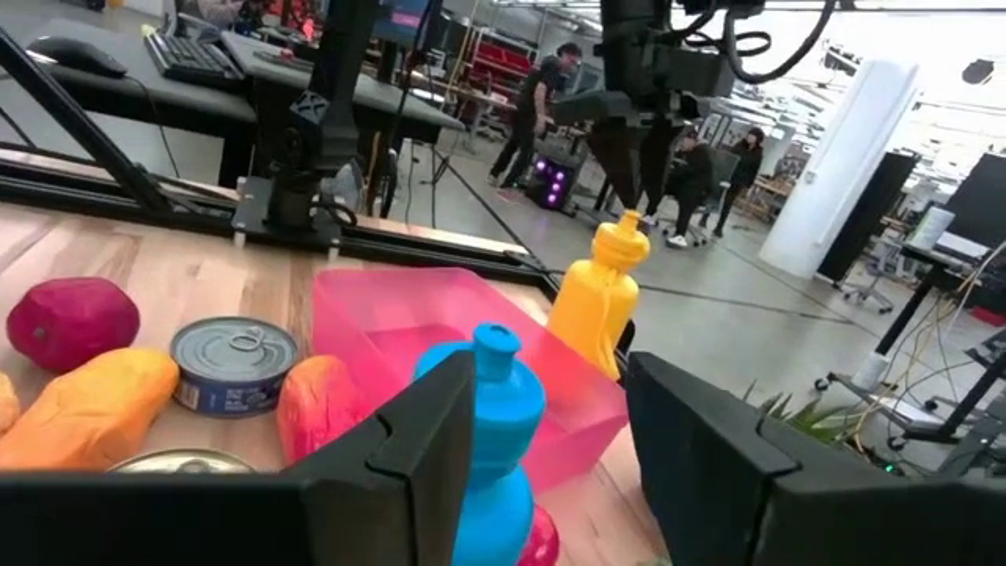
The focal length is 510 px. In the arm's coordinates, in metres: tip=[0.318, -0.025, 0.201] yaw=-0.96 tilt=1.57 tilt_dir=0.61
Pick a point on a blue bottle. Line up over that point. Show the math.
Blue bottle: pixel (497, 510)
Where the gripper would land: below the image
Gap right in the image ≈ 0.011 m
Gap up in the image ≈ 0.041 m
Image right, in the arm's axes = (cos(yaw), sin(yaw)) = (cos(-0.96), sin(-0.96)) = (0.574, -0.819)
Image up, in the arm's axes = (-sin(yaw), cos(yaw)) = (0.819, 0.574)
Move = gap right · image right + gap up · image up = 0.011 · (0.574, -0.819) + 0.041 · (0.819, 0.574) = (0.040, 0.015) m
Target = tip + move = (0.318, -0.025) + (0.040, 0.015) = (0.358, -0.010) m
Length of the move = √(0.040² + 0.015²) = 0.043 m
Already lined up (within 0.02 m)? 0.043 ≥ 0.02, so no
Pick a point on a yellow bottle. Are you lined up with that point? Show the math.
Yellow bottle: pixel (599, 293)
Where the gripper would land: below the image
Gap right in the image ≈ 0.102 m
Gap up in the image ≈ 0.333 m
Image right, in the arm's axes = (cos(yaw), sin(yaw)) = (cos(-0.96), sin(-0.96)) = (0.574, -0.819)
Image up, in the arm's axes = (-sin(yaw), cos(yaw)) = (0.819, 0.574)
Move = gap right · image right + gap up · image up = 0.102 · (0.574, -0.819) + 0.333 · (0.819, 0.574) = (0.331, 0.108) m
Target = tip + move = (0.318, -0.025) + (0.331, 0.108) = (0.649, 0.083) m
Length of the move = √(0.331² + 0.108²) = 0.348 m
Lined up (within 0.02 m)? 0.348 ≥ 0.02, so no
